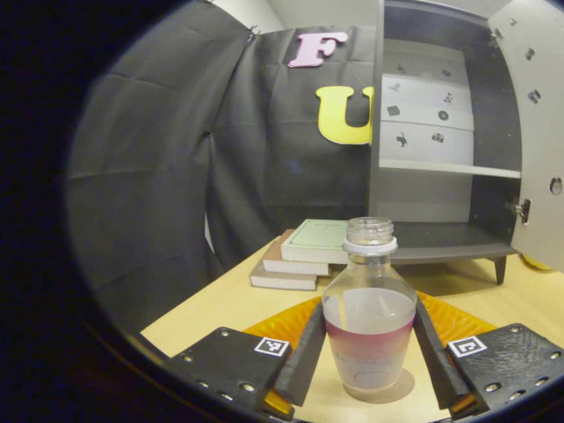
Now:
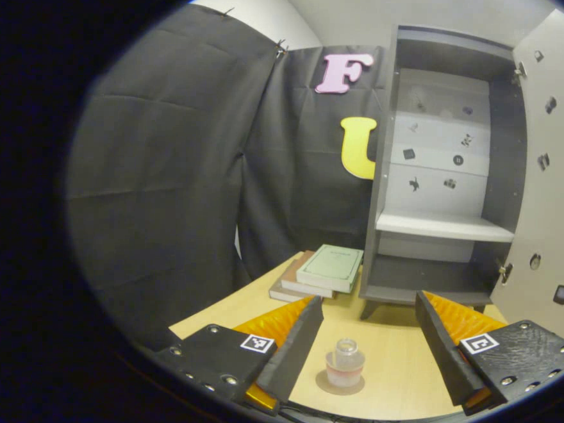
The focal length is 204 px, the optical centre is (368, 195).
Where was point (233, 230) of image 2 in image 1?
[202, 218]
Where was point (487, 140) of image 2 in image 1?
[468, 99]
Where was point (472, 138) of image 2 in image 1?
[454, 96]
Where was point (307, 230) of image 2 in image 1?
[285, 209]
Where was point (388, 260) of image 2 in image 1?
hidden
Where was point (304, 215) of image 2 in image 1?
[280, 192]
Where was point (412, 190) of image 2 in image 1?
[400, 145]
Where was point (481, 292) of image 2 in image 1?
[498, 242]
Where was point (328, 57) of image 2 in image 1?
[302, 36]
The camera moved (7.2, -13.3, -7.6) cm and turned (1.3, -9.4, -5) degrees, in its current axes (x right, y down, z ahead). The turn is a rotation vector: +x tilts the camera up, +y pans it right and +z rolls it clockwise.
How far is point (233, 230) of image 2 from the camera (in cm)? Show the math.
Match in image 1: (202, 218)
Lens distortion: too large to triangulate
Depth by eye ≈ 84.0 cm
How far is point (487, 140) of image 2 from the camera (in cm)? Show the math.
Match in image 1: (468, 99)
Lens distortion: too large to triangulate
Depth by eye ≈ 65.2 cm
